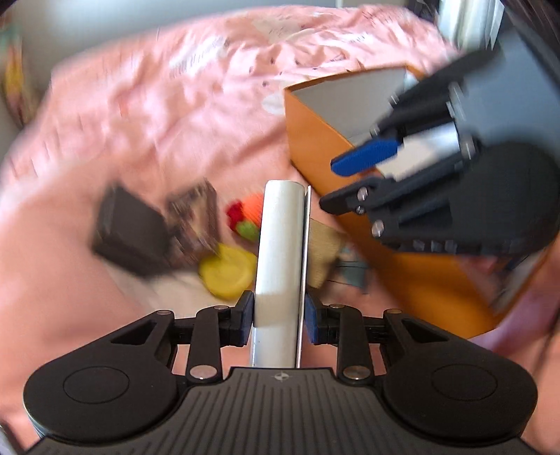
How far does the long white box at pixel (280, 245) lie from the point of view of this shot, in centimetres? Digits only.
13.9
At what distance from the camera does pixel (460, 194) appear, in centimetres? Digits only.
9.3
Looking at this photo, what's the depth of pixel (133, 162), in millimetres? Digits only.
319
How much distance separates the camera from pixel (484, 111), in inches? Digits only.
3.6
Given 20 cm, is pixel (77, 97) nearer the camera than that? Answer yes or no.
no
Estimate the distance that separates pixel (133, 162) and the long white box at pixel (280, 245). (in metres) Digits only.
0.296
